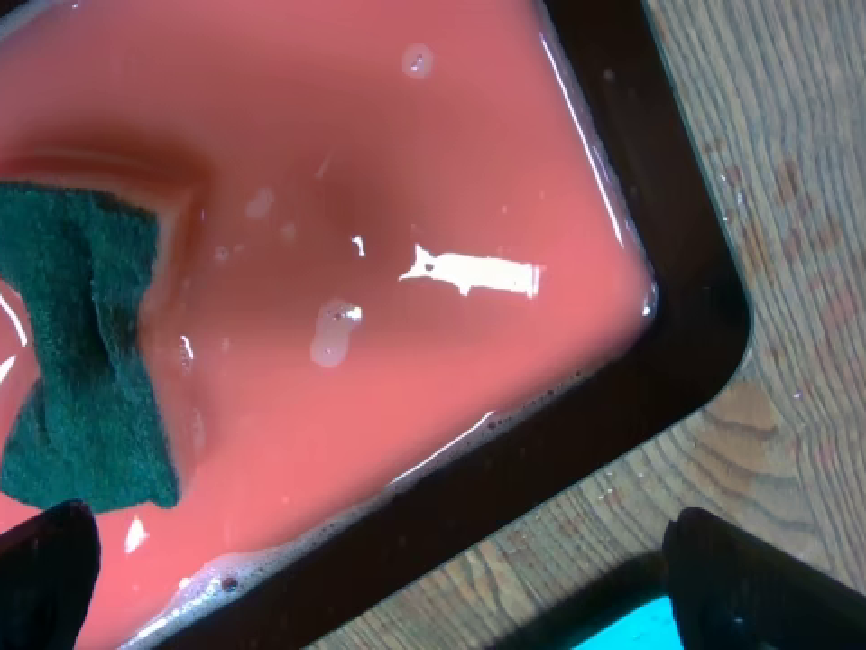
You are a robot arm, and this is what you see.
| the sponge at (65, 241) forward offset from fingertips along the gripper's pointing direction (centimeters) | 6.2 |
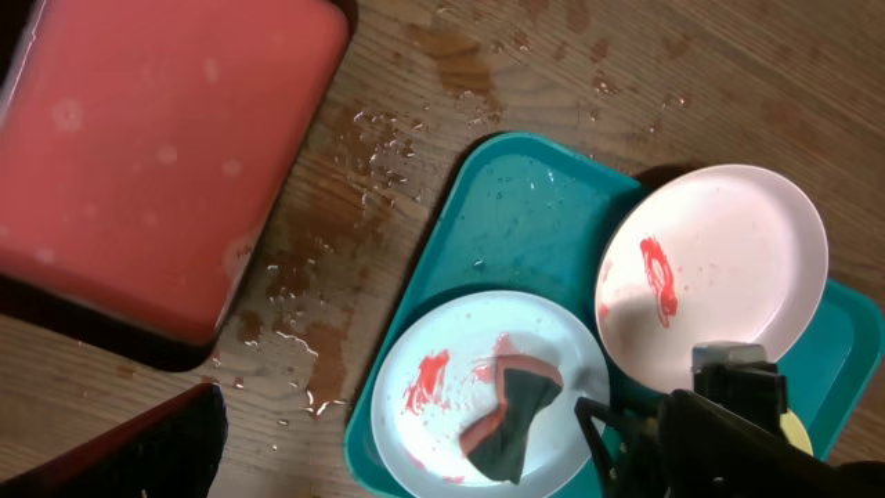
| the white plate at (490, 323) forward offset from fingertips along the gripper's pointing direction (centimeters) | 21.9 |
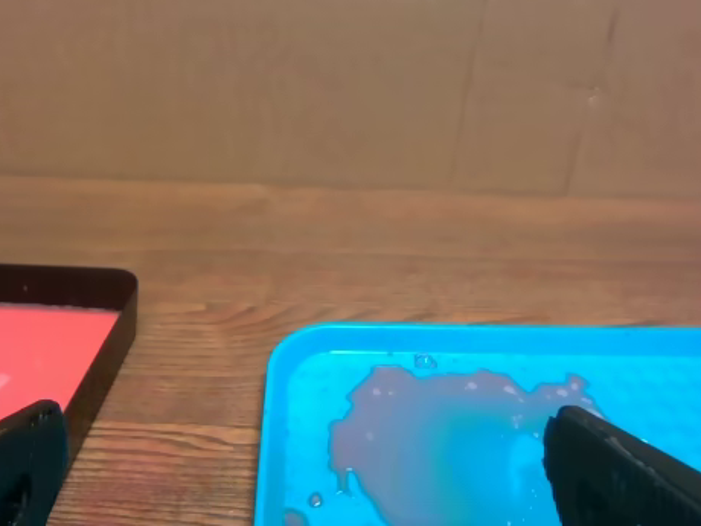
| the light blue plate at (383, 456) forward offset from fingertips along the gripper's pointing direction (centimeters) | 13.0 |
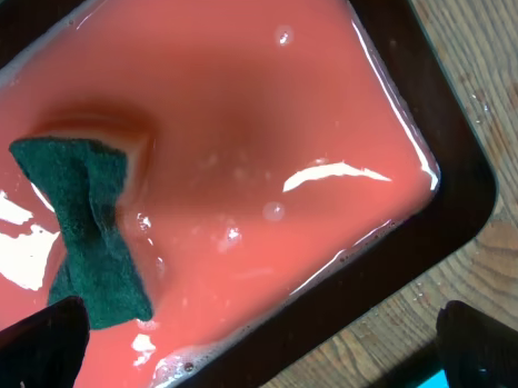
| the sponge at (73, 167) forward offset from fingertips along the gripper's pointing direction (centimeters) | 5.9 |
